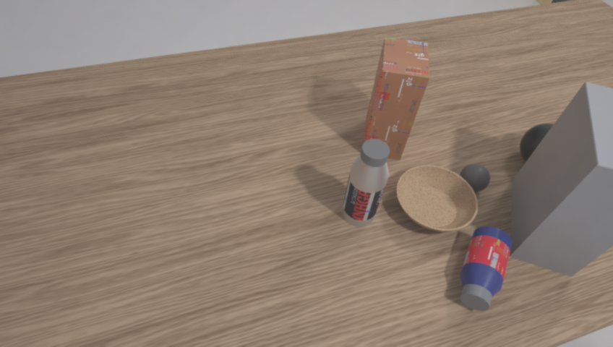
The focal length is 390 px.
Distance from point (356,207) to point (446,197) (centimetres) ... 14.4
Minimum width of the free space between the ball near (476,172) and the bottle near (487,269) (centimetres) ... 7.1
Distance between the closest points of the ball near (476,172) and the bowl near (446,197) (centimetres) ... 0.6
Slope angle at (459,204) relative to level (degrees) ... 44
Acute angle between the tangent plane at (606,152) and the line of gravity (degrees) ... 90
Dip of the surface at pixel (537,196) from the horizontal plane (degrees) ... 90
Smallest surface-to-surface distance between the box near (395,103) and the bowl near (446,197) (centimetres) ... 3.8
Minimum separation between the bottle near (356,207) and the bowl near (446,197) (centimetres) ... 2.5
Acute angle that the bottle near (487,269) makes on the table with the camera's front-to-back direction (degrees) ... 25
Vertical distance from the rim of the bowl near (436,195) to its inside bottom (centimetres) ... 2.3
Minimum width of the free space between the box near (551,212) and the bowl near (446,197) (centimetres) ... 5.3
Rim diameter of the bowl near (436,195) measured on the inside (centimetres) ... 10.0
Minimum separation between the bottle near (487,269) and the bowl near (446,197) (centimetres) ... 1.0
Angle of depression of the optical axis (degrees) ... 51
